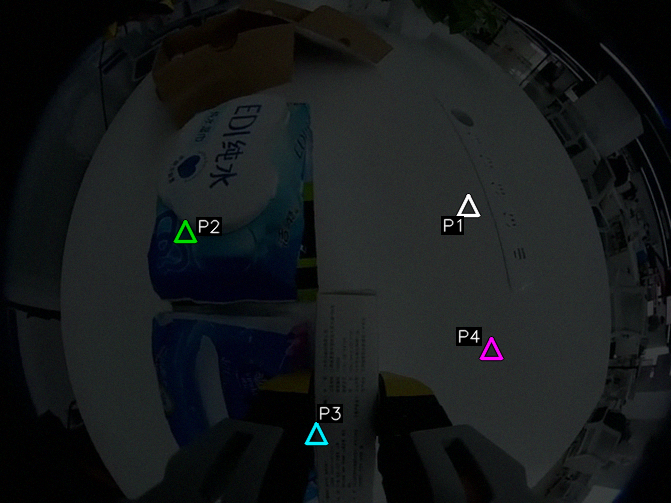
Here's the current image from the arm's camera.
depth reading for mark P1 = 20 cm
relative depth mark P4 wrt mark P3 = 10 cm
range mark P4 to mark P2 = 25 cm
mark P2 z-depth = 9 cm
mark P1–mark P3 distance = 23 cm
